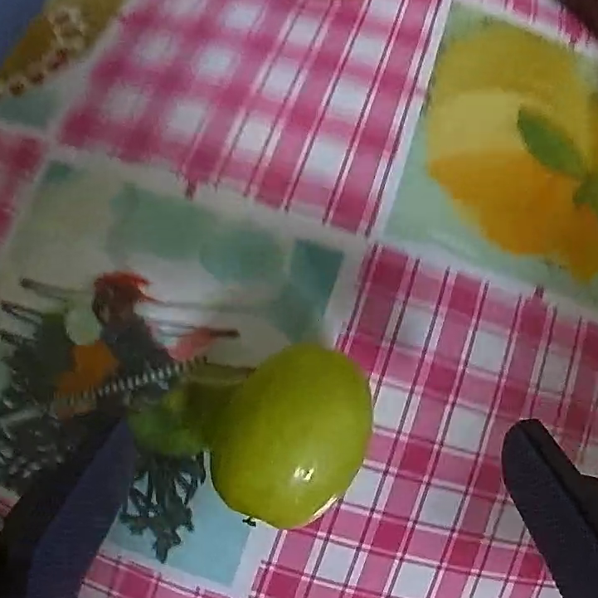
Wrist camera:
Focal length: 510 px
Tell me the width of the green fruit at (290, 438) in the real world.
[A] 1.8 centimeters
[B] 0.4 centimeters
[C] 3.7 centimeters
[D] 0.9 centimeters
[C] 3.7 centimeters
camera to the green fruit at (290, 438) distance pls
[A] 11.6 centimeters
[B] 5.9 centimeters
[A] 11.6 centimeters
